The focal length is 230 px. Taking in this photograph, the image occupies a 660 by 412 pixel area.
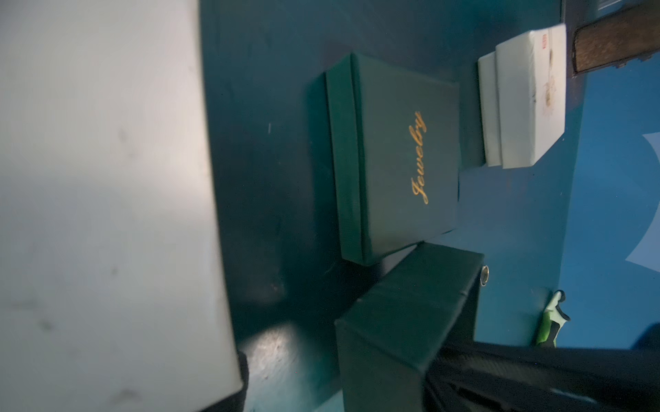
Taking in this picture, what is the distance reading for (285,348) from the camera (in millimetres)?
107

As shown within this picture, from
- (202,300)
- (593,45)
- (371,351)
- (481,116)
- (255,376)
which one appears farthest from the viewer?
(593,45)

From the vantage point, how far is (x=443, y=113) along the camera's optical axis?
12.1 cm

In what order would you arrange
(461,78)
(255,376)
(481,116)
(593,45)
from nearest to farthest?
(255,376)
(461,78)
(481,116)
(593,45)

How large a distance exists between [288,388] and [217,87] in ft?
0.407

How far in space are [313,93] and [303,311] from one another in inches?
3.70

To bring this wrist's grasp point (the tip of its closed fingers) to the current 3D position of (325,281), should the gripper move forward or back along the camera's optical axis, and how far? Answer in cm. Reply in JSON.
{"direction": "forward", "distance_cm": 2.1}

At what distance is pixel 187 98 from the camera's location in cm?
4.8

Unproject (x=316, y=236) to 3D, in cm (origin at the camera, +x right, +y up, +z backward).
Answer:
(-0.5, -0.9, -11.1)

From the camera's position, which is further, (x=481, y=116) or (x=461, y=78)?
(x=481, y=116)

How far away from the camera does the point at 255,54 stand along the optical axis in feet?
0.284

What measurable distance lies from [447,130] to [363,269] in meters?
0.084

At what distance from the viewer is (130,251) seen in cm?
4.4

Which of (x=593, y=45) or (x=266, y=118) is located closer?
(x=266, y=118)

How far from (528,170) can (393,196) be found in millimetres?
277

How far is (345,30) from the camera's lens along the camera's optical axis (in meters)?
0.108

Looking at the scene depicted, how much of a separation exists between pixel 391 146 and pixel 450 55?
0.113 meters

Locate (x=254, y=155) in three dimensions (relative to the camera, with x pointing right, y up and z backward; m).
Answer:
(-0.028, 0.023, -0.090)

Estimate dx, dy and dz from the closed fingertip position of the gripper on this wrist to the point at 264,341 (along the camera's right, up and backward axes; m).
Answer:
(-0.027, 0.000, -0.005)

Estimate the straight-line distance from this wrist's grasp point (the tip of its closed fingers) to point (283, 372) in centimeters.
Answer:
2.9

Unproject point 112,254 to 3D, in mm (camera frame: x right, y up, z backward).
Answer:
(-40, -6, -43)

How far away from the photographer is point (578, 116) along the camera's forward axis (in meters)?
0.398

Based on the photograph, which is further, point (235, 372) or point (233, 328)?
point (233, 328)

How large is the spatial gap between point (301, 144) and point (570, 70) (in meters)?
0.450

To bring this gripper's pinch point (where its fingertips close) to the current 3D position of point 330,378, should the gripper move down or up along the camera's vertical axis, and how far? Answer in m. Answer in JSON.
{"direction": "down", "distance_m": 0.031}

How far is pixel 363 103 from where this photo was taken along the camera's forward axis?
3.51 inches

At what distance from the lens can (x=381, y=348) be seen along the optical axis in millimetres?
76
